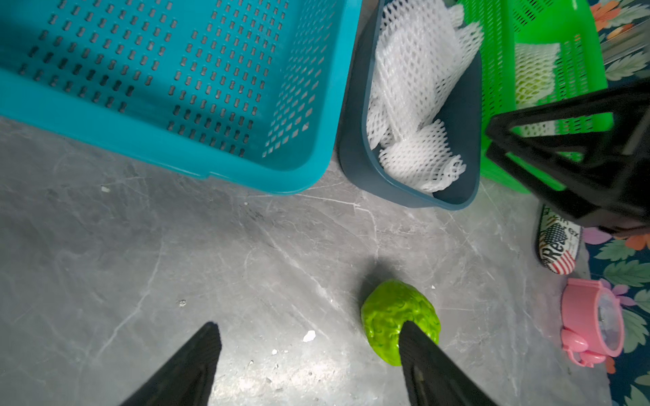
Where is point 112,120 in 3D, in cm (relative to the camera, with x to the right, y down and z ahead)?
(-8.7, -3.4, 9.8)

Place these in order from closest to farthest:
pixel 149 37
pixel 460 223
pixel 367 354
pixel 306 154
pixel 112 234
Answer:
pixel 306 154, pixel 112 234, pixel 149 37, pixel 367 354, pixel 460 223

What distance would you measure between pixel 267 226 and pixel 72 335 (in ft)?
0.507

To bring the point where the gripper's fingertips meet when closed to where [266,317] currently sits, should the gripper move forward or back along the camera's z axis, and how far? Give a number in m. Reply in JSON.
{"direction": "forward", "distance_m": 0.116}

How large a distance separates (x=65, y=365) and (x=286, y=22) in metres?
0.347

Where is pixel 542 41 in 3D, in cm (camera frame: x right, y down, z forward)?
(44.9, -30.1, 44.7)

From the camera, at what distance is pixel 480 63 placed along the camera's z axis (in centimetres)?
29.4

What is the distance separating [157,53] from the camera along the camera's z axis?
20.5 cm

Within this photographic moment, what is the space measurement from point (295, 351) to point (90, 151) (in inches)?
9.26

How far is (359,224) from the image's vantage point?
0.265m

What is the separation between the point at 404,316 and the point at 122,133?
9.06 inches

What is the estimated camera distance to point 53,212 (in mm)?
165

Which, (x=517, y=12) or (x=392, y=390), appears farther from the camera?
(x=517, y=12)

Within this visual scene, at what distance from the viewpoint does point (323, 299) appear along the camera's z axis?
0.771 ft

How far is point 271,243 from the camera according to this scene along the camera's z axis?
0.222 metres

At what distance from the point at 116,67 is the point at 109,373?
225 mm

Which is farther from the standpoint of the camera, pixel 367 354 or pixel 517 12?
pixel 517 12

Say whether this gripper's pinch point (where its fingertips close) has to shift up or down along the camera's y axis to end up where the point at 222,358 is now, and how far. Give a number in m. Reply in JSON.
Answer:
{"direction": "down", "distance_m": 0.072}

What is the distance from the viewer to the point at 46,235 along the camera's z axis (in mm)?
161

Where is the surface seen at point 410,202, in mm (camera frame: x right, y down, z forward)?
(107, -2, 255)

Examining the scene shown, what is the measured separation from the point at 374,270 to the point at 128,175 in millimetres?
253

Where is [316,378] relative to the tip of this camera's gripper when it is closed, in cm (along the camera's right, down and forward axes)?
(0.2, 10.9, 12.6)

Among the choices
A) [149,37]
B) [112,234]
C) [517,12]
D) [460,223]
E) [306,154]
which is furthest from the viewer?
[517,12]

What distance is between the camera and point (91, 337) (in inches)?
6.42

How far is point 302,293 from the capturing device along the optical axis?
22.7 centimetres

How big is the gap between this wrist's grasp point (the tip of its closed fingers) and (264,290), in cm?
13.0

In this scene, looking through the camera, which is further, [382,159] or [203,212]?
[382,159]
